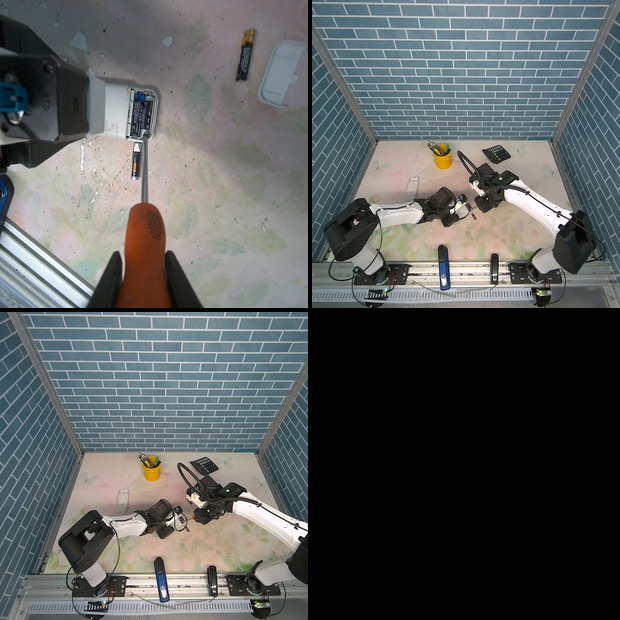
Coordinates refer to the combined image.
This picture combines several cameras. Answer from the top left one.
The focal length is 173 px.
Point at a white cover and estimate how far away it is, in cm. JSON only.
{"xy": [280, 72], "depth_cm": 17.7}
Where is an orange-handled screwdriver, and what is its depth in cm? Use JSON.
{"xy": [144, 234], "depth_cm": 8.5}
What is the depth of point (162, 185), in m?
0.22
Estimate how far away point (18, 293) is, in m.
0.28
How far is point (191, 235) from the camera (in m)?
0.22
